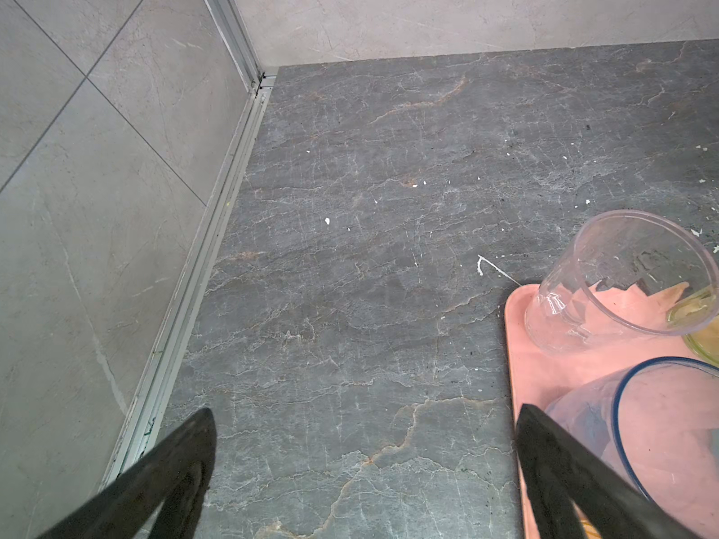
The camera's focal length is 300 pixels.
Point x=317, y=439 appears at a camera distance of 312 mm.
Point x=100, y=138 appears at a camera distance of 340 mm.
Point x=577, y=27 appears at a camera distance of 469 mm.
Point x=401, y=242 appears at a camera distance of 382 mm.
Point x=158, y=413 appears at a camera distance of 348 mm.
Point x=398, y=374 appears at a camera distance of 323 mm.
